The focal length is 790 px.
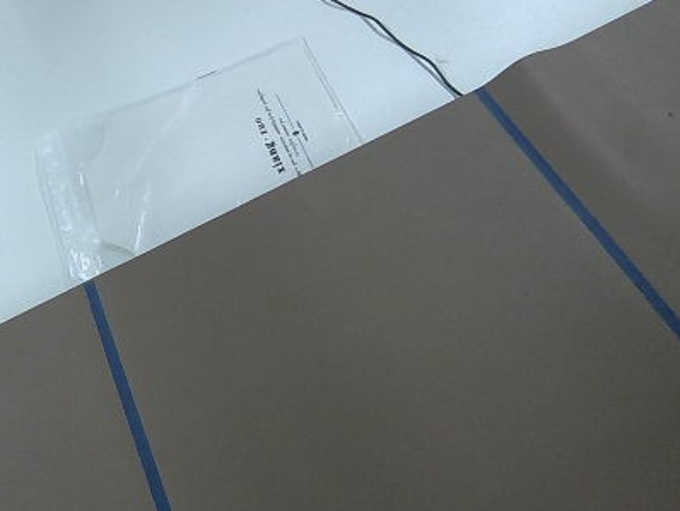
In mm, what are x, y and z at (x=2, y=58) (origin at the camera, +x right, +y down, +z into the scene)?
(-443, -258, 1006)

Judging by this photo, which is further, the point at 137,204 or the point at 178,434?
the point at 137,204

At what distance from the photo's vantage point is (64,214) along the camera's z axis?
0.87 m

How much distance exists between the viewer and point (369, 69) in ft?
2.98

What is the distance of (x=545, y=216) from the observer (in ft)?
2.20

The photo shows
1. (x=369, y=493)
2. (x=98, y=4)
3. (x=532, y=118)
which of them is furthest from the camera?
(x=98, y=4)

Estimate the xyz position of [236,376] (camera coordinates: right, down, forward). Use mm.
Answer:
(-83, 97, 641)

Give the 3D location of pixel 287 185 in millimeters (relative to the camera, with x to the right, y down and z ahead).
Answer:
(-48, -64, 722)

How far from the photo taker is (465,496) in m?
0.57

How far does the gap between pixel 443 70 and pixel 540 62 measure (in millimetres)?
164

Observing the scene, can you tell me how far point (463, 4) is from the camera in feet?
3.08

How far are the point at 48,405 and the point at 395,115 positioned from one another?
0.47 metres

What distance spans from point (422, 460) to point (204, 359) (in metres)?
0.19

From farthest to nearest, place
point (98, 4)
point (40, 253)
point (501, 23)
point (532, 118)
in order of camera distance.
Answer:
point (98, 4)
point (501, 23)
point (40, 253)
point (532, 118)

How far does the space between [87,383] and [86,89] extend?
0.45 metres

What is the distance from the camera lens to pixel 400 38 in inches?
36.44

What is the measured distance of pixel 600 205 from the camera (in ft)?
2.20

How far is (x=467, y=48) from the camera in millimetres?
904

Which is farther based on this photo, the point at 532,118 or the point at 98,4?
the point at 98,4

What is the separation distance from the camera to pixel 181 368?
65.0cm

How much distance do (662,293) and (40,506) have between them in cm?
50.4

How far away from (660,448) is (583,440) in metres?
0.05

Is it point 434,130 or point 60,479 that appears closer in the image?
point 60,479
